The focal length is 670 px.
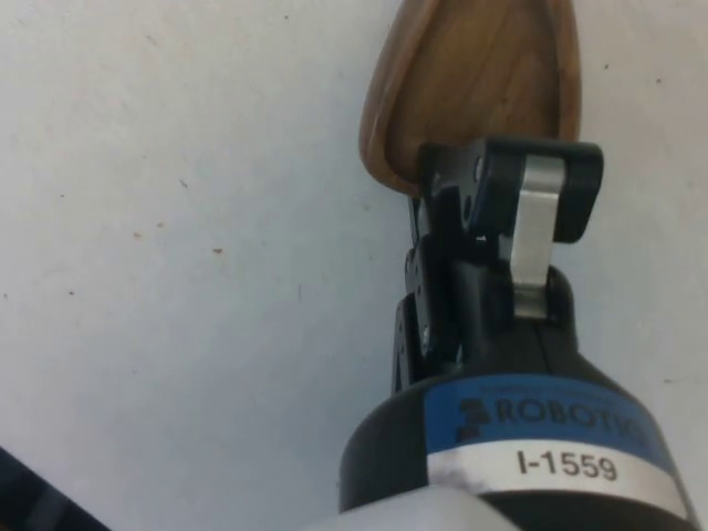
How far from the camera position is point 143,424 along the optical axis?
0.47 metres

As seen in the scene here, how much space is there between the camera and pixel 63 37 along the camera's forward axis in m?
0.29

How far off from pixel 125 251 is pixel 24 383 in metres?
0.16

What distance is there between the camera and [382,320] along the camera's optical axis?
1.198ft

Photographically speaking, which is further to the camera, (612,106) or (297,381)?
(297,381)

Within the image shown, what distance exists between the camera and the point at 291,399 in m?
0.42

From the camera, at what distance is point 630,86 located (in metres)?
0.26

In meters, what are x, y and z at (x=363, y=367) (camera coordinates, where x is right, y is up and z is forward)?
(0.004, -0.053, 0.393)

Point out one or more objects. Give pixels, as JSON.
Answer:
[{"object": "cup", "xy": [476, 83]}]

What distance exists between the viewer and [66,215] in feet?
1.16

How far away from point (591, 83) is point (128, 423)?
36.7 centimetres

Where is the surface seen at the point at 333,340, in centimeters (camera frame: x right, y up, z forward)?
(-1.3, -3.6, 38.2)

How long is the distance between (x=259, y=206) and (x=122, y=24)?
9.8 cm

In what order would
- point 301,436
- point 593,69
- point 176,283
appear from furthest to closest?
1. point 301,436
2. point 176,283
3. point 593,69

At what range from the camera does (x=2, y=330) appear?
16.70 inches

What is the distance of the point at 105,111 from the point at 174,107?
34 millimetres

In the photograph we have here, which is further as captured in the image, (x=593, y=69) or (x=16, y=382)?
(x=16, y=382)

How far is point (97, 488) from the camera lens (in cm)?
53.3
